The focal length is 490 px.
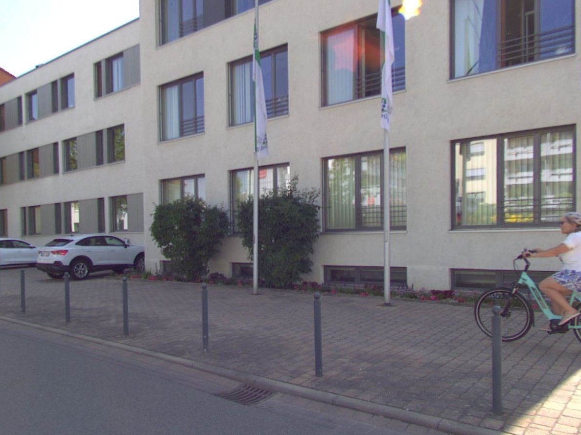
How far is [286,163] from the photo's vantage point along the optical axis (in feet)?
46.0

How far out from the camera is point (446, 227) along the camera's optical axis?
1118 centimetres

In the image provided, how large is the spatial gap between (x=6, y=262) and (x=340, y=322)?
19958 mm

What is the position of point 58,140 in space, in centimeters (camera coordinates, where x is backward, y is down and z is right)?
(-2593, -413, -1266)

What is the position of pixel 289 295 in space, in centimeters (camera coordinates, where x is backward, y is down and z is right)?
(-1145, 180, -4)

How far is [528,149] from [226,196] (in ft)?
27.0

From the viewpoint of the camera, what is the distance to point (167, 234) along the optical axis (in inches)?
554

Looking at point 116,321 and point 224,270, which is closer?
point 116,321

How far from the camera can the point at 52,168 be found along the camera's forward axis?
26.3 m

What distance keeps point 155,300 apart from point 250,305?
2561 mm

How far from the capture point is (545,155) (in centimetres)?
1055

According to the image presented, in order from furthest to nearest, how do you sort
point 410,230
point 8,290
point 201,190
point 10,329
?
point 201,190
point 8,290
point 410,230
point 10,329

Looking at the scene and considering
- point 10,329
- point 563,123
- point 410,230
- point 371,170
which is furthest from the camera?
point 371,170

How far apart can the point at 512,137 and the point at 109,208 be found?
18393 millimetres

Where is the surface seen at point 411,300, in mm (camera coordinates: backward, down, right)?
(-9980, 1639, 2429)

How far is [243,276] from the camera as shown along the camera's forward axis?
16084 mm

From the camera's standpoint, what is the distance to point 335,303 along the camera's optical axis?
1005cm

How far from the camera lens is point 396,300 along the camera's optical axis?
1019 centimetres

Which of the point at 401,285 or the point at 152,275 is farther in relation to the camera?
the point at 152,275

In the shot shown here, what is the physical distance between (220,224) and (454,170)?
6593 mm

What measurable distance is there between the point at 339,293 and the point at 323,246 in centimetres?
198

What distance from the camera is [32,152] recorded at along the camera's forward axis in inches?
1115
